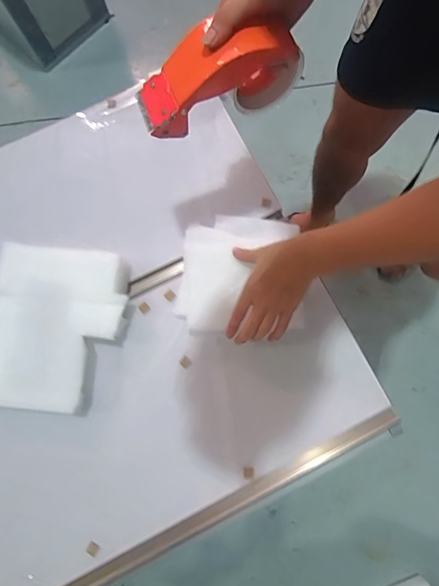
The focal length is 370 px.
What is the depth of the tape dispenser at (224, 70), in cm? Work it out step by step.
Endpoints: (137, 99), (296, 43)
Actual span ≈ 17.9 cm
Span in the image = √((296 − 137)² + (99 − 43)²) = 169 px
Distance from the camera = focal length × actual span ÷ span in the image = 370 × 17.9 ÷ 169 = 39.2 cm
